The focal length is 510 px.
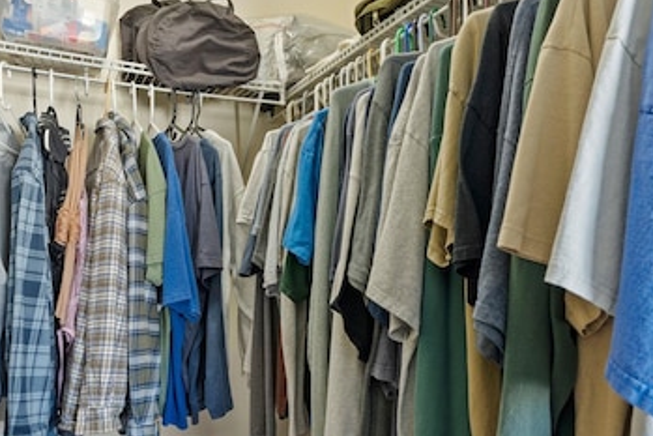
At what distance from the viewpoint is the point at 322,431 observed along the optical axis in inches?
36.5

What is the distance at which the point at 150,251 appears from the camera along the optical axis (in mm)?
1390

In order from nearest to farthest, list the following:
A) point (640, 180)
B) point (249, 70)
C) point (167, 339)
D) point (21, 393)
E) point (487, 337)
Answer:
point (640, 180), point (487, 337), point (21, 393), point (167, 339), point (249, 70)

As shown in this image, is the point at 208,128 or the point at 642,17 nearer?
the point at 642,17

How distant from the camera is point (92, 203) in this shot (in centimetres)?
141

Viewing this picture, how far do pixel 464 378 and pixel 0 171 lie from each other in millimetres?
1260

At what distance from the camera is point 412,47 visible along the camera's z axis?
1.07 meters

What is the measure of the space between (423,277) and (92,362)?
965 millimetres

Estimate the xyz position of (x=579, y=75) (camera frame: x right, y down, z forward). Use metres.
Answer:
(0.26, -0.14, 0.51)

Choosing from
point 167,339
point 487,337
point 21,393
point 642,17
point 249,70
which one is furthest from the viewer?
point 249,70

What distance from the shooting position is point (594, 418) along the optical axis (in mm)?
462

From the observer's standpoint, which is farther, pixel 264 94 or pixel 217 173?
pixel 264 94

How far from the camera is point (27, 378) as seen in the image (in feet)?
4.06

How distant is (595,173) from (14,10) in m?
1.63

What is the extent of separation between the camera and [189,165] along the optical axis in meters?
1.56

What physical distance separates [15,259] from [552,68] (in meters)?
1.24

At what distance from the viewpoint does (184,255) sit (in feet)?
4.56

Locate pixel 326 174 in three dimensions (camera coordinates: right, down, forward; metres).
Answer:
(0.00, -0.08, 0.95)

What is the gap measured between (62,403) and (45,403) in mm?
53

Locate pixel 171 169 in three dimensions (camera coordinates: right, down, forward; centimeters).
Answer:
(-42, -13, 147)

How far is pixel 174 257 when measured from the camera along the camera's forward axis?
1.38 meters

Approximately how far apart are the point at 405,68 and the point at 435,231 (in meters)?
0.30

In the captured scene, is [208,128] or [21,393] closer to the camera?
[21,393]
